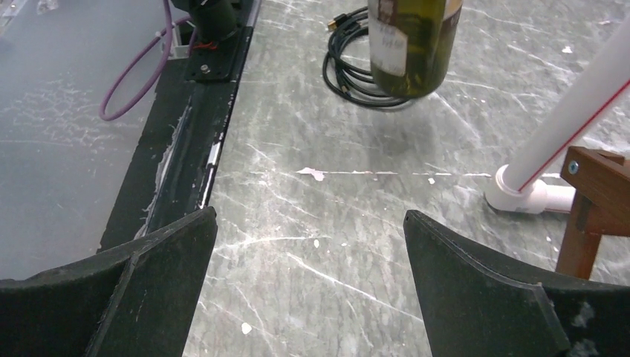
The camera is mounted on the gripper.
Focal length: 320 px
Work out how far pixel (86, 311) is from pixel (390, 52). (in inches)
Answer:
10.6
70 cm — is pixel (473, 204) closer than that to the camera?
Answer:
Yes
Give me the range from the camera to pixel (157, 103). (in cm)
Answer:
46.0
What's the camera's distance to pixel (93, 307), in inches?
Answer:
2.8
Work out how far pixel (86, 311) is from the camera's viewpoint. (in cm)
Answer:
6.9
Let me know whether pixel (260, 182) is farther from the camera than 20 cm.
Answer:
Yes
